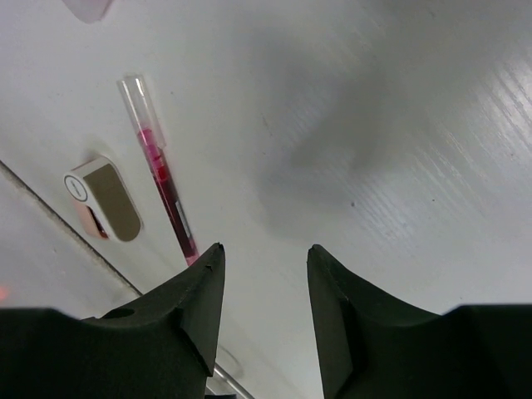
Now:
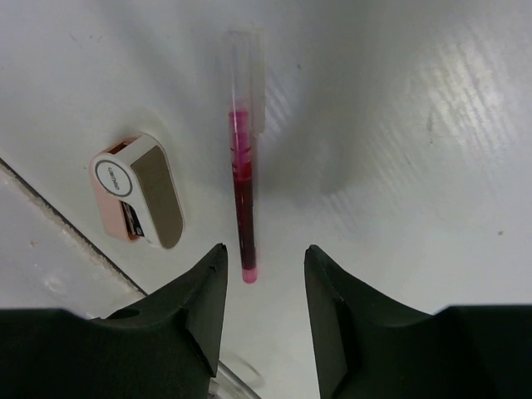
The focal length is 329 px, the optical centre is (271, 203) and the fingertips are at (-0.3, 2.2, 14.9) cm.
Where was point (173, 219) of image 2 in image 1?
[129, 219]
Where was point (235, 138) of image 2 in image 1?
[146, 150]
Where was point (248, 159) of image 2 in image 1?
[160, 164]
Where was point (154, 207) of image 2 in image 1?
[107, 208]
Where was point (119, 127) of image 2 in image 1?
[86, 153]
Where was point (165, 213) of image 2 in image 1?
[120, 213]
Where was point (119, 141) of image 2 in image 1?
[85, 162]
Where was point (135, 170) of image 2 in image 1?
[86, 181]
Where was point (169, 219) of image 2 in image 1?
[125, 218]
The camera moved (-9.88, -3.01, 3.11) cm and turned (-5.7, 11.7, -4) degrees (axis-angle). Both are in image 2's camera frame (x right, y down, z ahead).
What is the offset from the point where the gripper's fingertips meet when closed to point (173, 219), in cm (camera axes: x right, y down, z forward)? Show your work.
Same point in image 1: (129, 219)
Lens distortion: small
With the camera's turn undone = (129, 219) rotated by (5.7, -11.7, 4) degrees = (40, 172)
Disparity in x = 40 - 173 = -133 px
Pixels from centre = 40 - 271 = -231 px
Depth = (focal length × move right - pixels from centre × move ahead) / disparity = (329 × (-9.88) - (-231) × 3.11) / (-133) = (-3250.52 - (-718.41)) / (-133) = -2532.11 / (-133) = 19.0 cm
Right of the camera = (x - centre x) × depth / focal length = (173 - 271) × 19.0 / 329 = -5.7 cm
Down from the camera = (y - centre y) × depth / focal length = (219 - 203) × 19.0 / 329 = 0.9 cm
From the fingertips = (right, down, depth) - fingertips = (-5.7, 0.9, 19.0) - (-0.3, 2.2, 14.9) = (-5.4, -1.3, 4.1) cm
Is that point where the fingertips would close? no
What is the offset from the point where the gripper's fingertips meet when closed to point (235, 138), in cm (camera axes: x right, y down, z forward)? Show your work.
Same point in image 1: (146, 150)
Lens distortion: small
With the camera's turn undone = (146, 150) rotated by (5.7, -11.7, 4) degrees = (63, 96)
Disparity in x = 63 - 235 = -172 px
Pixels from centre = 63 - 271 = -208 px
Depth = (focal length × move right - pixels from centre × move ahead) / disparity = (329 × (-9.88) - (-208) × 3.11) / (-172) = (-3250.52 - (-646.88)) / (-172) = -2603.64 / (-172) = 15.1 cm
Right of the camera = (x - centre x) × depth / focal length = (235 - 271) × 15.1 / 329 = -1.7 cm
Down from the camera = (y - centre y) × depth / focal length = (138 - 203) × 15.1 / 329 = -3.0 cm
From the fingertips = (right, down, depth) - fingertips = (-1.7, -3.0, 15.1) - (-0.3, 2.2, 14.9) = (-1.4, -5.2, 0.2) cm
Is that point where the fingertips would close? no
